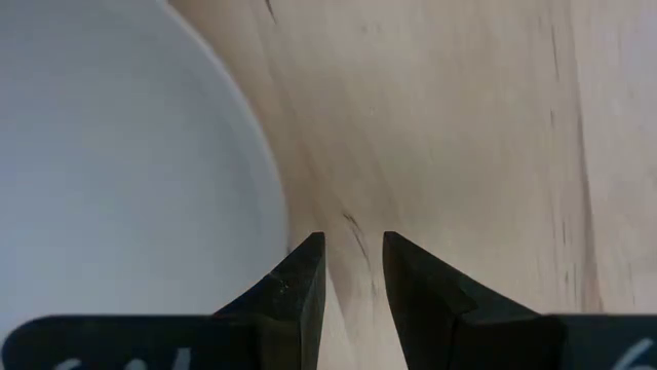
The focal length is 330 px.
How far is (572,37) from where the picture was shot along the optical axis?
97 mm

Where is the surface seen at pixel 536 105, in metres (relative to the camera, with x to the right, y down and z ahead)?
(0.065, -0.025, 0.102)

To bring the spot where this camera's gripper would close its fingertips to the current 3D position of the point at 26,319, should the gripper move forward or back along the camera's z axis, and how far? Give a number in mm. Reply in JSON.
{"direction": "forward", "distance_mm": 23}

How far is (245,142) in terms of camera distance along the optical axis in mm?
110

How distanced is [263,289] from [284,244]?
0.048 m

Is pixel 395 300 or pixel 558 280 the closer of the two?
pixel 395 300

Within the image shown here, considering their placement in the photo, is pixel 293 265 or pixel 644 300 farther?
pixel 644 300

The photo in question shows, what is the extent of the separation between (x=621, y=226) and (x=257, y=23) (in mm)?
134

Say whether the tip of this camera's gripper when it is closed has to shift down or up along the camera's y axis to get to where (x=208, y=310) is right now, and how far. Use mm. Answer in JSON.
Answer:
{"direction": "down", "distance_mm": 27}

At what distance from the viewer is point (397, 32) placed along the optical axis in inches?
3.94

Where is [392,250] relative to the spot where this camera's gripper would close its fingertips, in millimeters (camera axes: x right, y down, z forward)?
(8, -1, -15)

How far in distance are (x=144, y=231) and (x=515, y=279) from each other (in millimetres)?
132

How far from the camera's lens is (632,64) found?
98mm

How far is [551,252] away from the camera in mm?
111

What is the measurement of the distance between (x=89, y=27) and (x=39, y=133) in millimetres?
41

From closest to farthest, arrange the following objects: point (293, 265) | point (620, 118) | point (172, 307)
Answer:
point (293, 265), point (620, 118), point (172, 307)

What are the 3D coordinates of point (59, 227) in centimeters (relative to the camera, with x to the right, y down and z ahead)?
(-9.8, 1.5, 12.2)

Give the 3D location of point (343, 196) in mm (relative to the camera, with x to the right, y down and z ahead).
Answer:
(6, 3, 112)

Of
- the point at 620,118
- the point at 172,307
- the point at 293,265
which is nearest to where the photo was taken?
the point at 293,265

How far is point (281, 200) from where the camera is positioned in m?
0.113

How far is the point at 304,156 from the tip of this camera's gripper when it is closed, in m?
0.033

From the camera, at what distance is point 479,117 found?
10.4 cm

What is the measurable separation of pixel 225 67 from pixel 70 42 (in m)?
0.051

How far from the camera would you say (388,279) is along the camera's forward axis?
0.324 feet

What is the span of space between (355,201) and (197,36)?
72mm

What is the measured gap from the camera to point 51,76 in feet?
0.359
